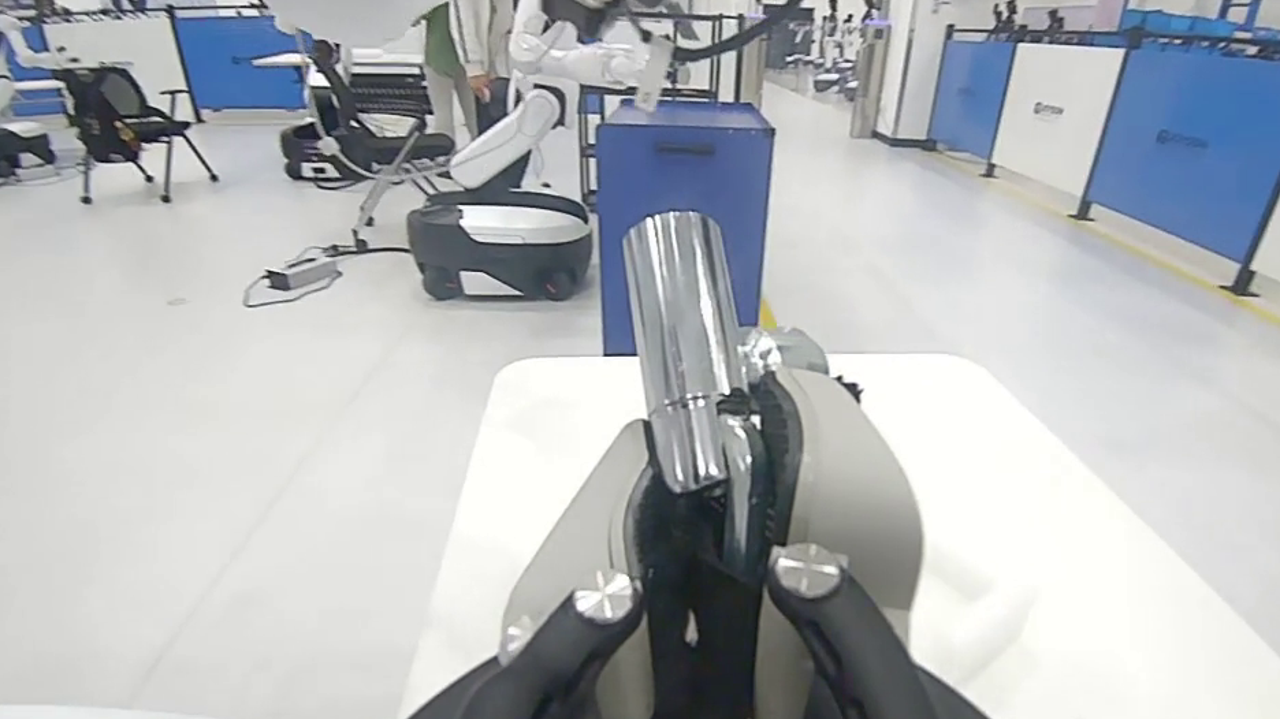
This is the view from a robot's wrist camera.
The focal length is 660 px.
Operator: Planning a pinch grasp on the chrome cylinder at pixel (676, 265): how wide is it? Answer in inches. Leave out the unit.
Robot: 0.7
